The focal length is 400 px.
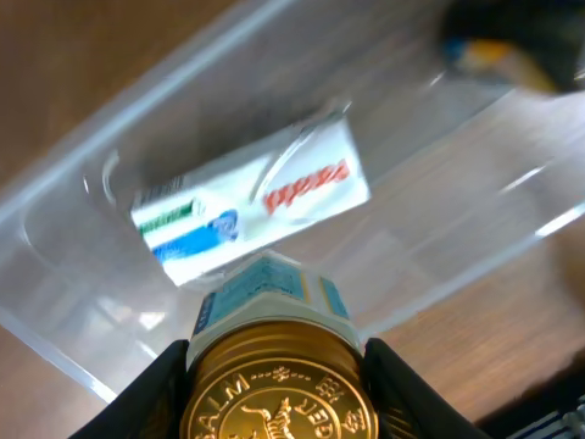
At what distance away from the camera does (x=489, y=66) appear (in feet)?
0.619

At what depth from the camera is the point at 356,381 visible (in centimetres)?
7.6

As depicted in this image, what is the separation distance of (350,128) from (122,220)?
0.488 feet

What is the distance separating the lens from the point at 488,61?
0.610 feet

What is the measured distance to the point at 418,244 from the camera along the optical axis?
0.277m

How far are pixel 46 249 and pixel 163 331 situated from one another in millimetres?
94

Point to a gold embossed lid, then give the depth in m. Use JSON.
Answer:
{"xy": [276, 393], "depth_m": 0.075}

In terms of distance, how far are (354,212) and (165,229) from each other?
11.9cm

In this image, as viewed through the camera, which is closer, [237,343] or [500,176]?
[237,343]

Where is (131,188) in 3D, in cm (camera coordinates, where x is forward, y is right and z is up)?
(23.2, -9.6, 1.8)

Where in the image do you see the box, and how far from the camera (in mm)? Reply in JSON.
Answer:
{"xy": [251, 194], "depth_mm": 208}

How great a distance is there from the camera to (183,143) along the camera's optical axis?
225 millimetres

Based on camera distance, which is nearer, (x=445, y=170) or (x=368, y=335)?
(x=445, y=170)

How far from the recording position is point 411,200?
0.260m

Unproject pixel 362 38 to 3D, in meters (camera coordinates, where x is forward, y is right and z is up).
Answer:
(0.214, 0.038, 0.098)

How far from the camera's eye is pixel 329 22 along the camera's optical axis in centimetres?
20.9

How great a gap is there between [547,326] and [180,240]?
0.303 meters

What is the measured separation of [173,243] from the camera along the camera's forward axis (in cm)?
21.3

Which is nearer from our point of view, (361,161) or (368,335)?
(361,161)
